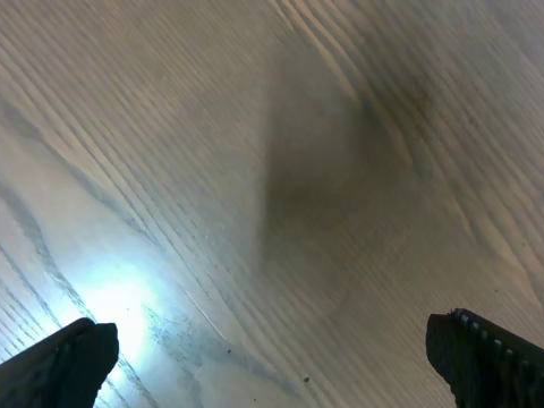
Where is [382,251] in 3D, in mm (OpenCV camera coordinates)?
(84, 36, 279)

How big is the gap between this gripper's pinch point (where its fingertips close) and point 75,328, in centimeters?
4.5

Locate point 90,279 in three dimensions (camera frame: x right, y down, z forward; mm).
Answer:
(-126, 52, 253)

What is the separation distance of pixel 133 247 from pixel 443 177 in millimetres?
240

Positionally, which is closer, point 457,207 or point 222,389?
point 222,389

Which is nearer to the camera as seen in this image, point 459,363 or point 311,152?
point 459,363

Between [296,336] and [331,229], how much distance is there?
0.269 ft

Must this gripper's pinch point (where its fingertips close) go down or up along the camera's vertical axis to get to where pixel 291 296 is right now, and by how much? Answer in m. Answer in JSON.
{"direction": "down", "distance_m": 0.033}

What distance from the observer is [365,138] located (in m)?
0.28

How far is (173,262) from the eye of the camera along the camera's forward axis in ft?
0.85

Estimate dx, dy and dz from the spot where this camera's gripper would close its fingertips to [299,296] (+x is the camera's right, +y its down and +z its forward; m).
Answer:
(0.022, 0.034, 0.174)

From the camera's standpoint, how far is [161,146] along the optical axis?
0.862ft

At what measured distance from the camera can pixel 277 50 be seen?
27.7cm

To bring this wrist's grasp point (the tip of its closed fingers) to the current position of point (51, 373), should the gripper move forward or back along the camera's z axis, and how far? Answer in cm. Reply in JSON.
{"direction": "back", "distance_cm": 2.4}

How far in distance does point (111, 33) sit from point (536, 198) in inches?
13.90

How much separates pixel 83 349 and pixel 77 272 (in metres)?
0.19

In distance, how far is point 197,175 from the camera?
10.43 inches

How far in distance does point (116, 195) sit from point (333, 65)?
18.8 cm

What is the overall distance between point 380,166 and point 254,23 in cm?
14.4

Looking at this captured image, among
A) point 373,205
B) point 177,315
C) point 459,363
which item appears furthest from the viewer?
point 373,205

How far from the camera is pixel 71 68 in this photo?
0.26 meters

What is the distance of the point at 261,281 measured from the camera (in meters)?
0.27

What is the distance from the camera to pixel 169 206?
0.858 ft

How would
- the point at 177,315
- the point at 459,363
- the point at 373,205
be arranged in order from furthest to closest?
the point at 373,205
the point at 177,315
the point at 459,363

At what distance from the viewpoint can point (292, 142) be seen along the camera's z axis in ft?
0.90

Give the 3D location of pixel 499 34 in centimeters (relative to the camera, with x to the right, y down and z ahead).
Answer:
(18.7, -14.0, 30.2)

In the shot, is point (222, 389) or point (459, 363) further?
point (222, 389)
